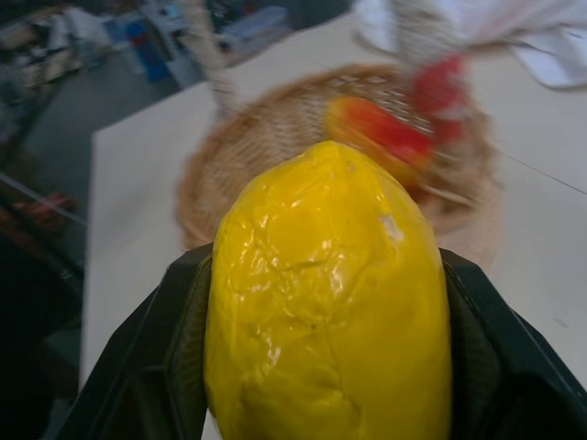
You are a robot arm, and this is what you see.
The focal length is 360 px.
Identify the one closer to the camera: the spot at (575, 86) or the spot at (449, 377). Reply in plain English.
The spot at (449, 377).

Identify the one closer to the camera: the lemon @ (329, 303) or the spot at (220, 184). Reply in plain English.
The lemon @ (329, 303).

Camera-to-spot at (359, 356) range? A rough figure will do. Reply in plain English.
Close to 6 cm.

